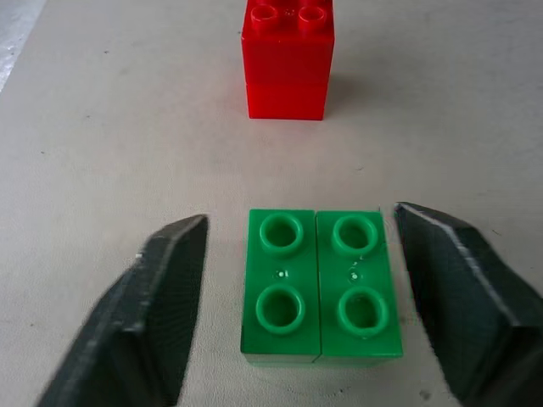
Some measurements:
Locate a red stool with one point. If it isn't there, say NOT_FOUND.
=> NOT_FOUND
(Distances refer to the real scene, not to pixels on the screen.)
how far away is point [279, 229] from point [310, 173]
Roughly is fine. Write numbers in words.
=> five centimetres
Locate a green cube with one point. If it isn't there, say NOT_FOUND.
=> [324, 283]
Point [259, 112] is how far from the camera? Roughly is fine. Write numbers in words.
=> fifteen centimetres
